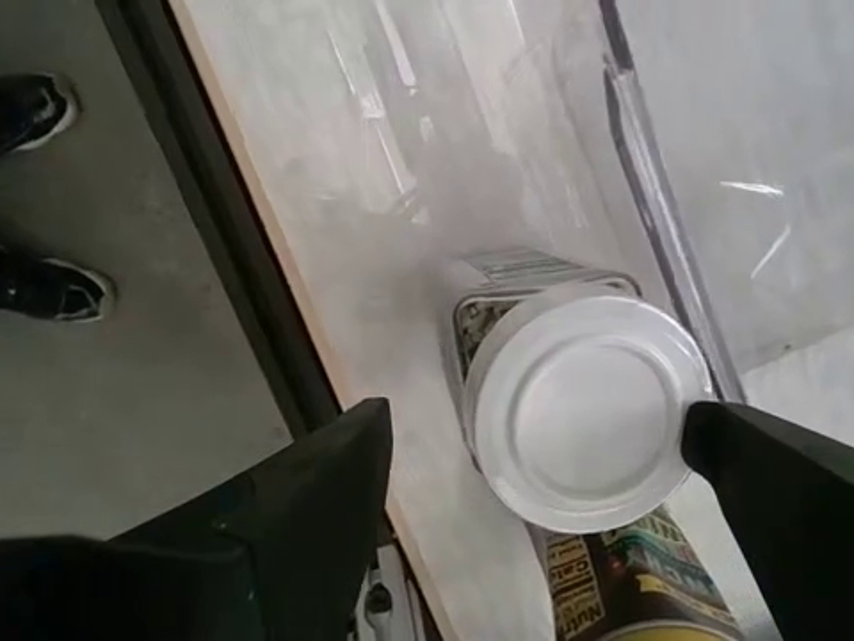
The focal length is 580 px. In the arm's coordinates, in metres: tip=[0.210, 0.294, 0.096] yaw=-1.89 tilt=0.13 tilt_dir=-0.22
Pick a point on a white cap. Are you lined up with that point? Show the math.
White cap: at (589, 374)
Where the gripper would land: (548, 400)
Error right in the picture ≈ 0.008 m
Error up in the picture ≈ 0.005 m
Picture right, in the arm's axes = (cos(yaw), sin(yaw)) = (cos(-1.89), sin(-1.89)) = (-0.314, -0.949)
Picture up, in the arm's axes = (-sin(yaw), cos(yaw)) = (0.949, -0.314)
Move = error right × picture right + error up × picture up = 0.008 × (-0.314, -0.949) + 0.005 × (0.949, -0.314) = (0.002, -0.009) m
New position = tip + move = (0.210, 0.294) + (0.002, -0.009) = (0.212, 0.285) m
Distance to move = √(0.002² + (-0.009)²) = 0.009 m
Lined up (within 0.02 m)? 0.009 < 0.02, so yes
